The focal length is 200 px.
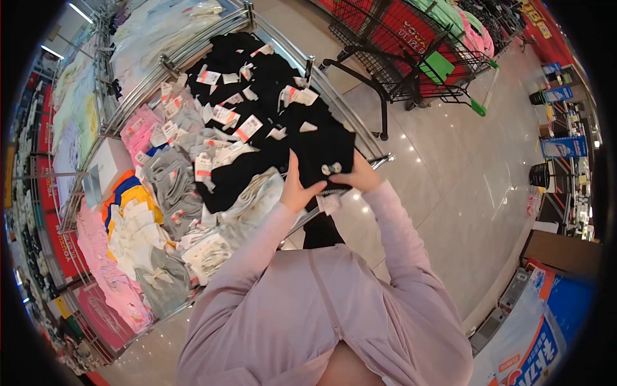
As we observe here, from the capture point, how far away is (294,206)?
391 millimetres

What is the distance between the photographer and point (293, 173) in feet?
1.28

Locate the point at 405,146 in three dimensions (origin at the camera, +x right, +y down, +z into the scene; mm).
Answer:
(801, -391, 1443)

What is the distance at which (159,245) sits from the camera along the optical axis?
20.30 inches

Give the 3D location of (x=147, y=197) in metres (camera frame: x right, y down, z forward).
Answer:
(-0.567, 0.013, 0.527)

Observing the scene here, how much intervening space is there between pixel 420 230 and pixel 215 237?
157.4cm

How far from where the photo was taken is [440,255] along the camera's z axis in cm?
154.0

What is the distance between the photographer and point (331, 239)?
0.82 metres

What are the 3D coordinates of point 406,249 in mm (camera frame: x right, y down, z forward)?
(189, 104, 334)

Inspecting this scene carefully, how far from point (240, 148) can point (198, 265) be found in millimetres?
381

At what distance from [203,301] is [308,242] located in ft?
1.78

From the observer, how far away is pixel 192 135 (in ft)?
1.75

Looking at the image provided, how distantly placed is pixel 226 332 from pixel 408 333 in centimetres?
24.9

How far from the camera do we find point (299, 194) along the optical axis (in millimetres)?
394

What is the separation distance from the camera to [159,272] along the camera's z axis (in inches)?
20.79

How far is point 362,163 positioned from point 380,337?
30.3 cm

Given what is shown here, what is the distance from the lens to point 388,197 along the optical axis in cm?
35.6

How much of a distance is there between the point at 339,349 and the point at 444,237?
1.84 m
